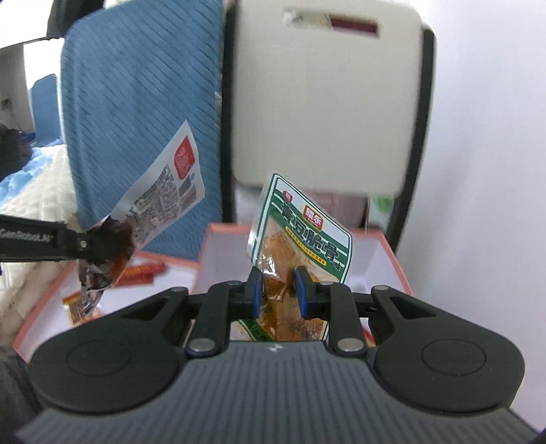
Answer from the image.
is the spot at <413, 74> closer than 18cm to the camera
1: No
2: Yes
1: No
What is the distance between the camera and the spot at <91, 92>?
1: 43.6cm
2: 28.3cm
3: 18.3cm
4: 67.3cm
2: 28.3cm
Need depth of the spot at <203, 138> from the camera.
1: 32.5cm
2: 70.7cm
1: 32.5cm
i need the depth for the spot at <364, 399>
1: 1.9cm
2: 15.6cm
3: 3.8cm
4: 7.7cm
3: 3.8cm
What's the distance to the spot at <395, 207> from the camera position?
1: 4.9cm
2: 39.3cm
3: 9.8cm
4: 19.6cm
2: 39.3cm
